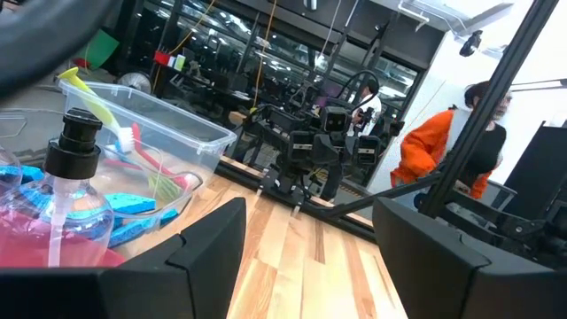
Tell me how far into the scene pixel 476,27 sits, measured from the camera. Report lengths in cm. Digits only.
396.5
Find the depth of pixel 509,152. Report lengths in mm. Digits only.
3210
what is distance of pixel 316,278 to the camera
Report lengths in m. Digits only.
0.487
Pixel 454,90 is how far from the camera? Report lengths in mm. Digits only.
4300
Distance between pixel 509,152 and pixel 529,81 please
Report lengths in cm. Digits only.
94.7
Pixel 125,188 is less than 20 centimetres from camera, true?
No.
